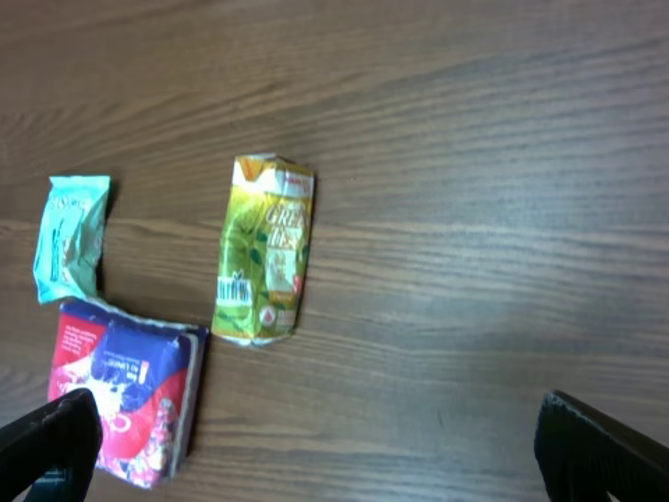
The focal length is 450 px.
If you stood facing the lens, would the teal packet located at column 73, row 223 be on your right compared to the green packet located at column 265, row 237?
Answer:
yes
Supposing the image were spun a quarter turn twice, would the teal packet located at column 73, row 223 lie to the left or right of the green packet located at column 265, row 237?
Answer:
right
